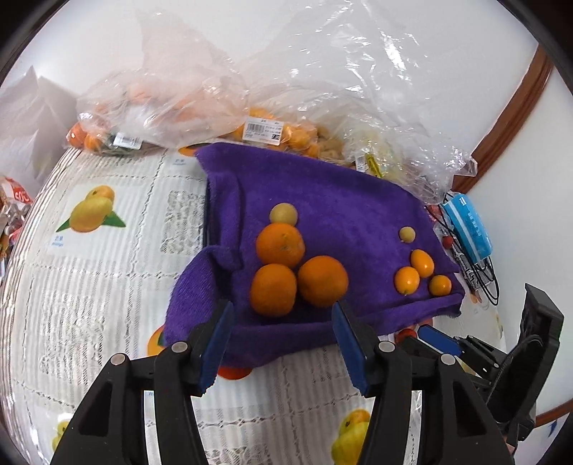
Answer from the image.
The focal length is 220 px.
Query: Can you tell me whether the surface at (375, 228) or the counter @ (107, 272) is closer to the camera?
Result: counter @ (107, 272)
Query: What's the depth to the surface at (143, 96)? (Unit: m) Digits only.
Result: 0.163
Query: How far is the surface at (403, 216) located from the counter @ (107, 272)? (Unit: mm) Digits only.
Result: 402
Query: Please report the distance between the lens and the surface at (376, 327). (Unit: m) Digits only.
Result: 0.171
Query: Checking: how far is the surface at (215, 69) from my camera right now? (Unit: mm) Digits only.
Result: 145
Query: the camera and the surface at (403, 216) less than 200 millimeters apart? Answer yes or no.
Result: no
